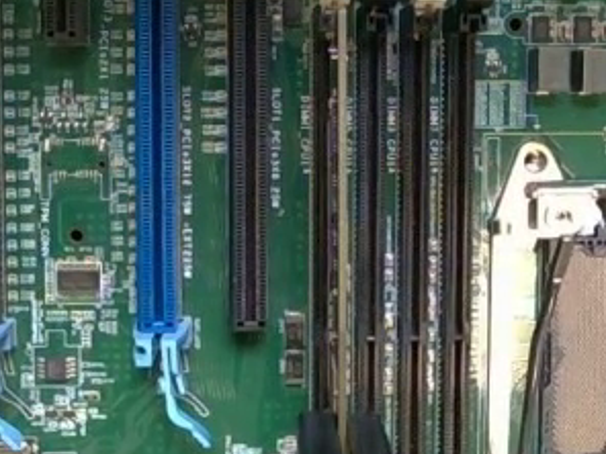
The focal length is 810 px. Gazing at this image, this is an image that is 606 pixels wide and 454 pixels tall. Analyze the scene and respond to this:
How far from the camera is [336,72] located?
0.183 metres

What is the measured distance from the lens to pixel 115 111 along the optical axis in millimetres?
185

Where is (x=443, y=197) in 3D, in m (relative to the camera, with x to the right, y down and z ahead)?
(0.033, -0.007, 0.193)

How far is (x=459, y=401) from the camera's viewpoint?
20.1cm

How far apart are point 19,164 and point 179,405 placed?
6.6 cm

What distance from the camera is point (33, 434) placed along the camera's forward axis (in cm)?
19.6

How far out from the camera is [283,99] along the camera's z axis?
18.8 cm

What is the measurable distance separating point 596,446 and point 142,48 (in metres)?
0.145

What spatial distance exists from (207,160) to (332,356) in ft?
0.182

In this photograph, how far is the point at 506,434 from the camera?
0.669 feet

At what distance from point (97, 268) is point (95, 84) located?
4.3 cm

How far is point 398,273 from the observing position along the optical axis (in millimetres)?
195

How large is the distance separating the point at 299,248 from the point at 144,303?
0.126ft

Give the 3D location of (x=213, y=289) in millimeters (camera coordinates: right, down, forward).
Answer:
(-21, 14, 194)

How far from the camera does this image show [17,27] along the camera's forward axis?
0.592ft

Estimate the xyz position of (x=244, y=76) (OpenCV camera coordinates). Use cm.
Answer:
(-1.3, -3.5, 18.2)

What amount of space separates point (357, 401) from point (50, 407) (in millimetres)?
73

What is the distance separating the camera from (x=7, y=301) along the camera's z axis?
190 mm
